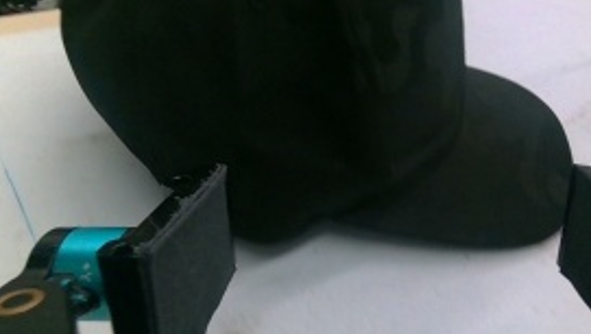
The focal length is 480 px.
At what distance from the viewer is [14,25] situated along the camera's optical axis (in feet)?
1.196

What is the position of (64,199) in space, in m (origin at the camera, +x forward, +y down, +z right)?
(0.229, 0.015, -0.104)

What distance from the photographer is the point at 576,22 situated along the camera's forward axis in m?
0.468

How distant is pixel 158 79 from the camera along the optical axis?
0.630 feet

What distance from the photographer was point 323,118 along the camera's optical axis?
18.5 centimetres

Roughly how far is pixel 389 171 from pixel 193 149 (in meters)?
0.081

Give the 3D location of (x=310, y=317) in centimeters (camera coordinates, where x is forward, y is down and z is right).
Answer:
(18.4, 5.9, 0.6)

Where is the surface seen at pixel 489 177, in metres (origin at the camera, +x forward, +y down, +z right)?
(0.239, 0.006, 0.102)

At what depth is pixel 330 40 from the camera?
167 mm

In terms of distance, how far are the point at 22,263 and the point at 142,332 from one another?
0.506 ft

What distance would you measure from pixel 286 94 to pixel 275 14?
2.9 centimetres

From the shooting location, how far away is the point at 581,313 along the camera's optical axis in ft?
0.618

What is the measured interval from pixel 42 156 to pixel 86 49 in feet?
0.235

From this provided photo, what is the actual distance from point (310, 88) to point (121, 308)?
0.121 m

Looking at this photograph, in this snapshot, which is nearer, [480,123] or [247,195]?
[247,195]

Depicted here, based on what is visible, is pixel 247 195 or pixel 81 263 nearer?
pixel 81 263

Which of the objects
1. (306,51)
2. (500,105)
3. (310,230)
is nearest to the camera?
(306,51)

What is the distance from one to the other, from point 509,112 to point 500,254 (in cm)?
10.9

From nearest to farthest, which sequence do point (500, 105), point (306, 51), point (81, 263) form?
point (81, 263)
point (306, 51)
point (500, 105)

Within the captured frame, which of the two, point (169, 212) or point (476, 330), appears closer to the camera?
point (169, 212)

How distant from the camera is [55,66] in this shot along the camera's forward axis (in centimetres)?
32.1

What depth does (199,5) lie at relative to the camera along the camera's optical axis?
173 mm

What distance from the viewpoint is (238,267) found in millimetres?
203
